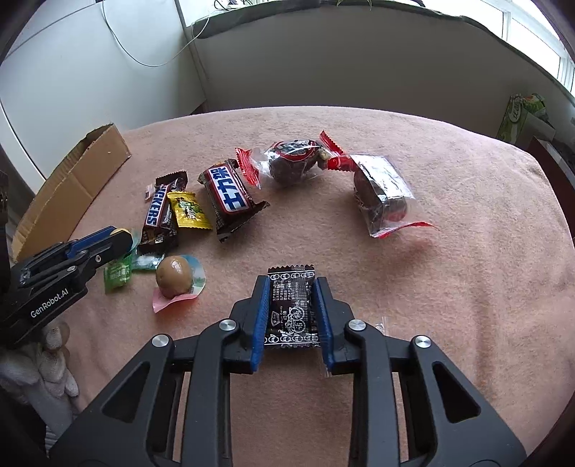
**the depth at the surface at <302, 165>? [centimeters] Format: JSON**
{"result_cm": 16.2}

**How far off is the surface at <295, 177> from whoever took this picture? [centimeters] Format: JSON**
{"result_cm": 16.9}

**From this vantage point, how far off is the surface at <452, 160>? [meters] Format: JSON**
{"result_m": 0.172}

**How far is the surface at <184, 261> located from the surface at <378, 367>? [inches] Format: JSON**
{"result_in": 5.1}

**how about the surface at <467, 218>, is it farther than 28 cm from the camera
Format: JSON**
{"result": false}

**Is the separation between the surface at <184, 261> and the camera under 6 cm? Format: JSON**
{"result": false}

